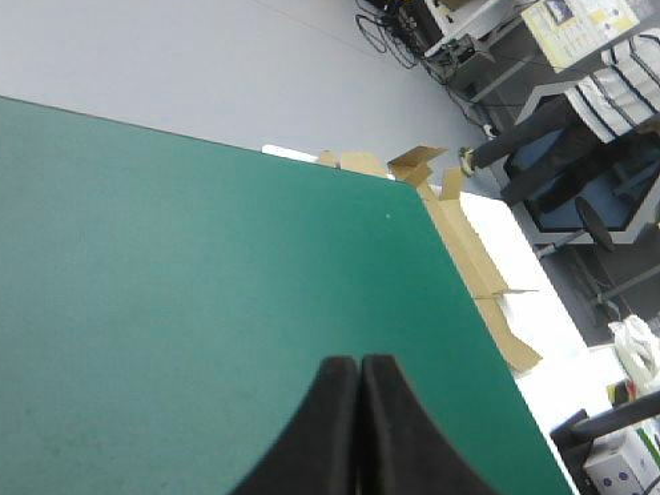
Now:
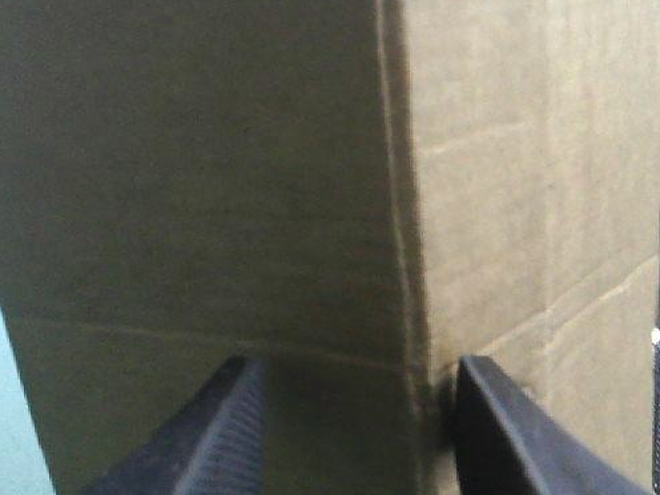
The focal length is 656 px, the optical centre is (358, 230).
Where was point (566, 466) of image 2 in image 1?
on the gripper
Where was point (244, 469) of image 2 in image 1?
on the gripper
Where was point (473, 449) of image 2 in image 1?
on the gripper
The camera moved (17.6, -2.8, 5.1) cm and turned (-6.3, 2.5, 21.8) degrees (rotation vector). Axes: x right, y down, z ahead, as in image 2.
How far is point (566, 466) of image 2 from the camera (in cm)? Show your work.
Same point in image 1: it moves with the camera, so can't triangulate
Depth by eye: about 8.1 cm
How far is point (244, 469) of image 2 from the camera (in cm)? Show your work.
Same point in image 1: it moves with the camera, so can't triangulate
Depth by eye: about 10.3 cm
